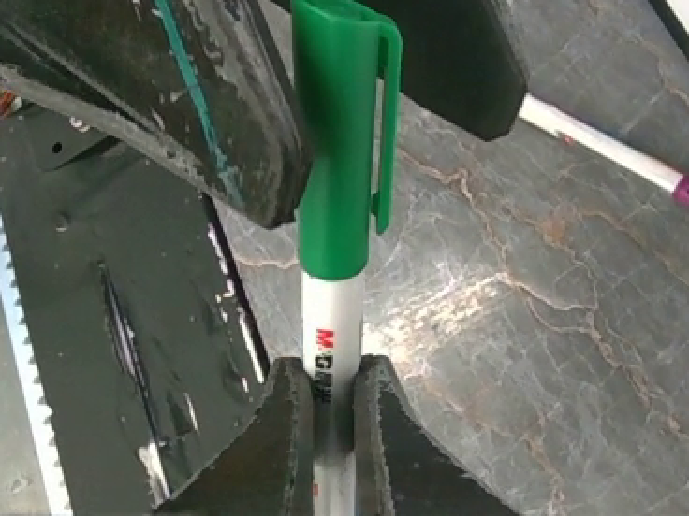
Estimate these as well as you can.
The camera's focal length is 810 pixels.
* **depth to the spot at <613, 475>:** 29.6 centimetres.
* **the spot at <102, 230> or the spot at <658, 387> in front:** The spot at <658, 387>.
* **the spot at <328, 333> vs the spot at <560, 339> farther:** The spot at <560, 339>.
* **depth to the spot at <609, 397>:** 30.2 centimetres.
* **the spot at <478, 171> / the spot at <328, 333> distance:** 22.8 centimetres.
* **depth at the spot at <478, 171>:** 34.2 centimetres.
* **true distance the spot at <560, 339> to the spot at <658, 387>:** 4.0 centimetres.
